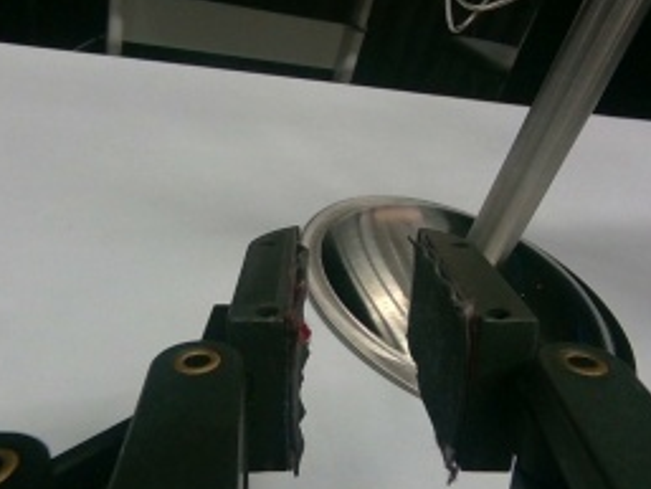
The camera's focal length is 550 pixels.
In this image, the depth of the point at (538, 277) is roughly 10.0in.
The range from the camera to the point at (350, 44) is 70.5in.
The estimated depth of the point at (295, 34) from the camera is 67.9in.
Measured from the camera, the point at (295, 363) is 3.0in away.
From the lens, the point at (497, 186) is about 8.3in away.
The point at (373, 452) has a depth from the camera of 6.2in.
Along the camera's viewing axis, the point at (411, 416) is 6.9in out.
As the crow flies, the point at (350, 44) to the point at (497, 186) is 66.9in.
